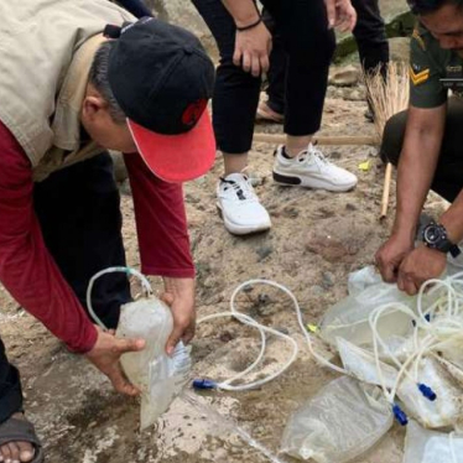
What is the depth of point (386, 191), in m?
3.015
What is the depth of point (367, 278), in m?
2.412
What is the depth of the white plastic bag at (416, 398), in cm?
185.6
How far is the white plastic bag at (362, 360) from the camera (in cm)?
200.4
